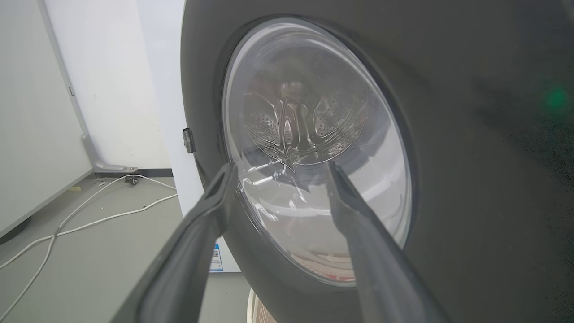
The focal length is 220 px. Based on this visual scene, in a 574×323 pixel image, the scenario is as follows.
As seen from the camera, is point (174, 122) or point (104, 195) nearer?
point (174, 122)

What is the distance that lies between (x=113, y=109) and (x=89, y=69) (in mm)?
187

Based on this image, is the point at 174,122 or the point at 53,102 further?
the point at 53,102

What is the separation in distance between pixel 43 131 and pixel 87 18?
1.587 feet

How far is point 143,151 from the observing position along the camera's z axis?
108.4cm

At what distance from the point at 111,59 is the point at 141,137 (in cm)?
35.2

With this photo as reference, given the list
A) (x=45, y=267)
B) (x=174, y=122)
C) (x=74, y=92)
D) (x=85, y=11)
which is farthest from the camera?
(x=74, y=92)

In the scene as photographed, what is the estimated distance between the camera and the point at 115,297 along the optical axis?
1.923 ft

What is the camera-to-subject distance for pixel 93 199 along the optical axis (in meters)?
0.983

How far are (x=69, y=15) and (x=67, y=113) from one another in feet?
1.333

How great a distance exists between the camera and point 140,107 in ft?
3.245

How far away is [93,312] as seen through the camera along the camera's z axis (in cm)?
54.6

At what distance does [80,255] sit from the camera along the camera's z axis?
707mm

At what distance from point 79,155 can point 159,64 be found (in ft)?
3.270

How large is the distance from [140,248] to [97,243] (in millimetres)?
172

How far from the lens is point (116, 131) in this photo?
3.399ft

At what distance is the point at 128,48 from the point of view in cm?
88.4

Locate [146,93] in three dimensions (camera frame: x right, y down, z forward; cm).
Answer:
(-61.1, -27.6, 96.1)

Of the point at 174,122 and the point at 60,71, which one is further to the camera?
the point at 60,71

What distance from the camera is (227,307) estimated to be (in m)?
0.566

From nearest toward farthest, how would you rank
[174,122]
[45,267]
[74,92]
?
[174,122] < [45,267] < [74,92]

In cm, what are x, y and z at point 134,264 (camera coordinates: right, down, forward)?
(-47.8, 34.5, 68.2)

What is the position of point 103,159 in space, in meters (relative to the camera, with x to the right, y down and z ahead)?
(-0.924, 0.017, 1.095)
